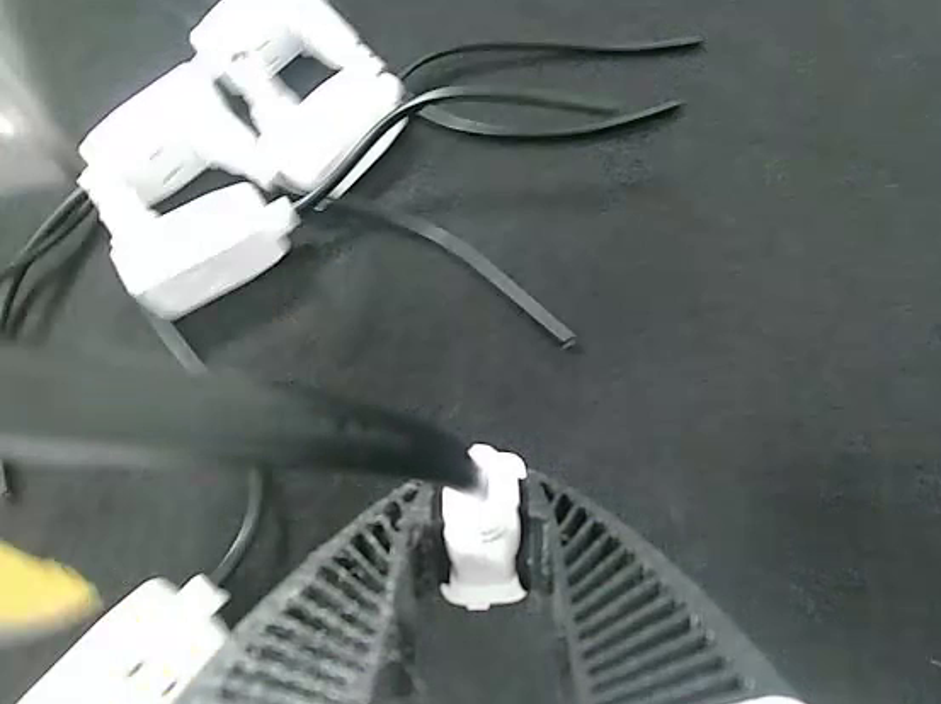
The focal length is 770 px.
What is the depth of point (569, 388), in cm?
25.6
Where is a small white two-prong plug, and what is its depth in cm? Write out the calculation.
Position in the image: (485, 529)
Opposite edges: (443, 527), (521, 527)
Apparent span = 521 − 443 = 78 px
Real span ≈ 1.3 cm
Distance from the camera = focal length × real span / apparent span = 770 × 1.3 / 78 = 12.8 cm
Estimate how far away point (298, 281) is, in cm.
28.0
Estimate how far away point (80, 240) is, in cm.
29.4
